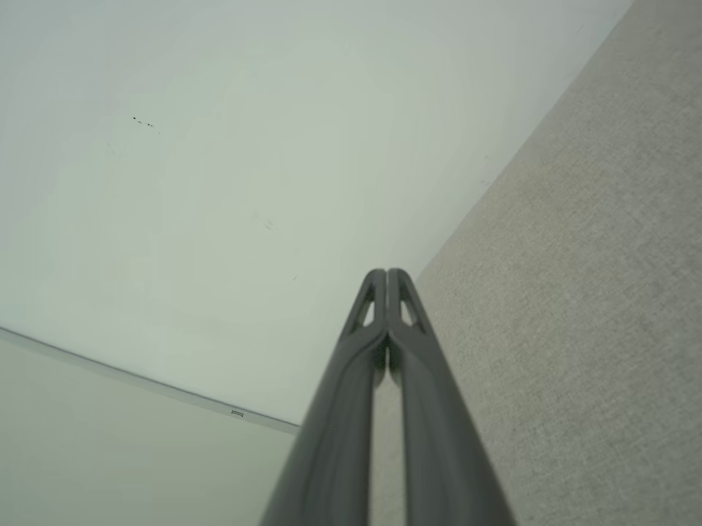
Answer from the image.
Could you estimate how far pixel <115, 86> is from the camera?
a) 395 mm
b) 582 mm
b
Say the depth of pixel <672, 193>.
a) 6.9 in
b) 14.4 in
a
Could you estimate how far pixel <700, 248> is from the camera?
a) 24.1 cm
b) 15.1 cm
b
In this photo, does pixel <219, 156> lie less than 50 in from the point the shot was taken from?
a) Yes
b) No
a
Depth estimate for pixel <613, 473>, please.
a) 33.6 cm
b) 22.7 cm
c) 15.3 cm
c
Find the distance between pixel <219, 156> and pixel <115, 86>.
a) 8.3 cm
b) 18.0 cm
b
